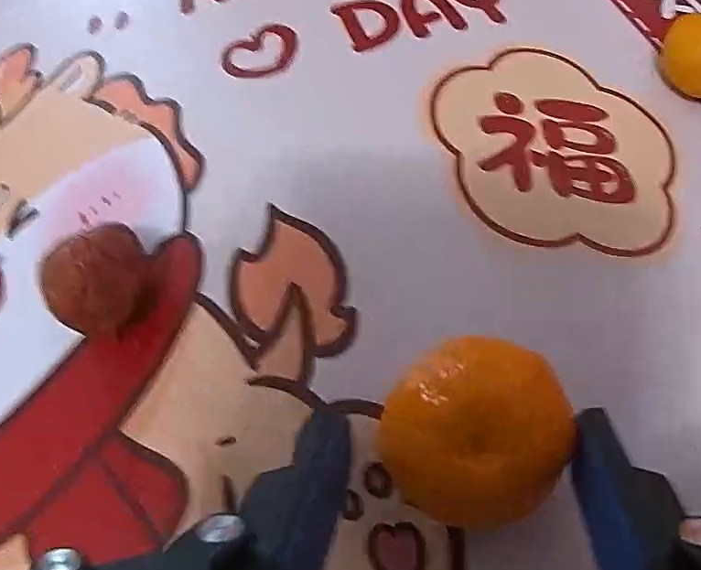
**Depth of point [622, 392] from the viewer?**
It's 0.134 meters away.

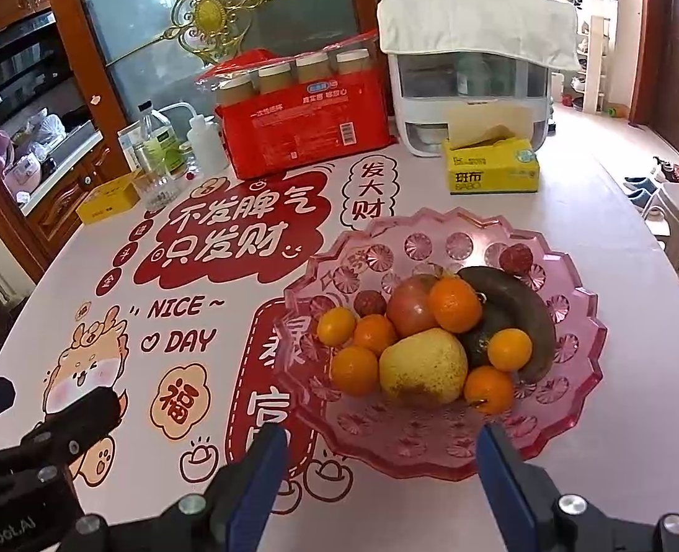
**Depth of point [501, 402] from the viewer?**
It's 0.251 meters away.

